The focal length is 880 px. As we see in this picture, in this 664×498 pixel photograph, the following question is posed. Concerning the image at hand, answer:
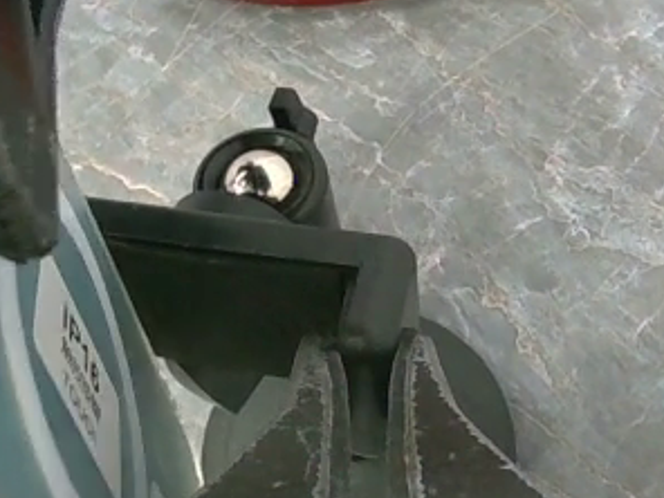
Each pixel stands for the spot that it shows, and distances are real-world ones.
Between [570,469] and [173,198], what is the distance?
20.7 centimetres

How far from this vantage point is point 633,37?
1.282 feet

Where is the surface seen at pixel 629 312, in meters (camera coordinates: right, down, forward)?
(0.113, 0.024, 0.328)

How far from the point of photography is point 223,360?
0.600ft

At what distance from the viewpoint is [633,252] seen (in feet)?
1.116

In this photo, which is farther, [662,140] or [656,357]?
[662,140]

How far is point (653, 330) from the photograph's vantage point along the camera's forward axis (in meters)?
0.323

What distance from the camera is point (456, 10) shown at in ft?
1.379

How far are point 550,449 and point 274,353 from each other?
17.0 centimetres

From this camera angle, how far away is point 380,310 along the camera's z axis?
0.147m

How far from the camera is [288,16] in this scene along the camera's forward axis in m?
0.440

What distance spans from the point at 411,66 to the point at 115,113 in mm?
145

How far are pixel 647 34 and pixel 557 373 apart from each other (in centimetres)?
17.0

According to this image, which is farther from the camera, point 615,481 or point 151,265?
point 615,481

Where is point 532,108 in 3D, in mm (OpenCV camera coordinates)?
(89, -62, 383)

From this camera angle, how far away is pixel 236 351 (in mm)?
179

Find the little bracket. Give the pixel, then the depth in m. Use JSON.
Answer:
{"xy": [238, 292], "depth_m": 0.167}

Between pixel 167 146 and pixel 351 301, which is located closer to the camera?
pixel 351 301
